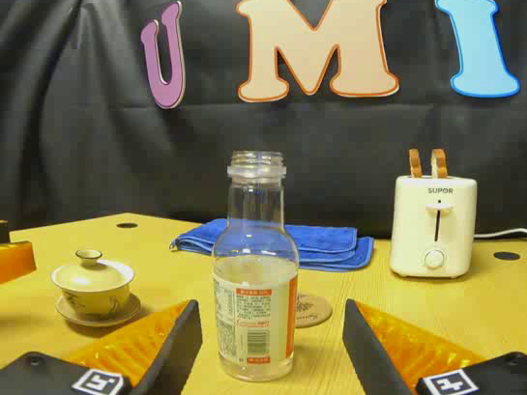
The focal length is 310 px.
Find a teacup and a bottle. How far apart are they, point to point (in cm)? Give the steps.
Teacup: at (93, 284), depth ≈ 24.7 cm
Bottle: at (255, 268), depth ≈ 18.2 cm
Difference across the image ≈ 17.7 cm
Depth difference = 24.7 - 18.2 = 6.5 cm
Straight-line distance = sqrt(difference across the image^2 + depth difference^2) = sqrt(17.7^2 + 6.5^2) = 18.9 cm
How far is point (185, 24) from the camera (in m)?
0.776
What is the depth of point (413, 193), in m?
0.409
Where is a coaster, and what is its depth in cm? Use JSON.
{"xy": [316, 309], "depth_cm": 32.4}
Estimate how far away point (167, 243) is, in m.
0.597
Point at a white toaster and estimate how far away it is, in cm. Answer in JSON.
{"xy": [432, 225], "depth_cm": 39.1}
